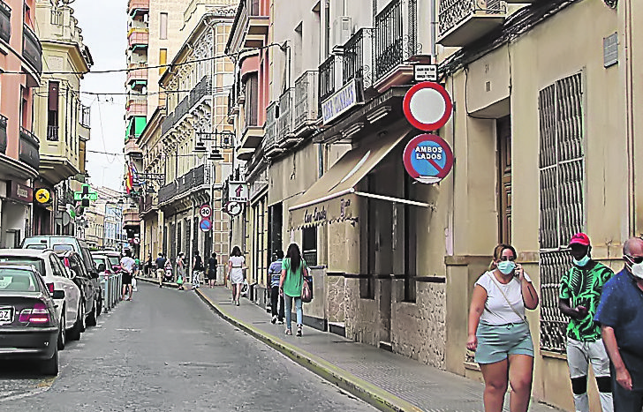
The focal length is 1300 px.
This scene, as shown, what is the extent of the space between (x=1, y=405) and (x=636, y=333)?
23.7 ft

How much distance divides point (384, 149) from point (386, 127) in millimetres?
1689

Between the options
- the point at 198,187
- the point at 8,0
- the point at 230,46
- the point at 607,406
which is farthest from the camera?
the point at 198,187

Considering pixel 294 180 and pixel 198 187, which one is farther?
pixel 198 187

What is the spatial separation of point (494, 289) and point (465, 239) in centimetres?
558

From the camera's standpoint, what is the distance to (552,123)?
45.3ft

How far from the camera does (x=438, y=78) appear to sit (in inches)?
721

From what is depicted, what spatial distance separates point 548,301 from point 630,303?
4.72m

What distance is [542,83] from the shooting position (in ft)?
46.3

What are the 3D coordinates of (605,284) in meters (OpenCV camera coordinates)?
(2.02, 0.55, 9.71)

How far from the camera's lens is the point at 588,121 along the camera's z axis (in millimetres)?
12767

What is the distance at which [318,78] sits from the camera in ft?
88.5

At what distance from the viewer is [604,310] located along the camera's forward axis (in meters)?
9.13

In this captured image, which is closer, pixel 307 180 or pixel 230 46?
pixel 307 180

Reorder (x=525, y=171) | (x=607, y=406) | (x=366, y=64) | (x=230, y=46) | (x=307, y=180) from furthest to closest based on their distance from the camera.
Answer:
1. (x=230, y=46)
2. (x=307, y=180)
3. (x=366, y=64)
4. (x=525, y=171)
5. (x=607, y=406)

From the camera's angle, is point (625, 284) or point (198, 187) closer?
point (625, 284)

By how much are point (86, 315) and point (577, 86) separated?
15804mm

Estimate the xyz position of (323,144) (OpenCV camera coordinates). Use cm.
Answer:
(4, -131, 2750)

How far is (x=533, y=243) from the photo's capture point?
47.2ft

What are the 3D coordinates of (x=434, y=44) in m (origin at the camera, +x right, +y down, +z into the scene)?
(1.59, -2.29, 18.47)

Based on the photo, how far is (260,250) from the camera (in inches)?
1732

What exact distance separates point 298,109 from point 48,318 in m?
14.3

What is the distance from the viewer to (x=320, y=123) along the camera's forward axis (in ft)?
83.9
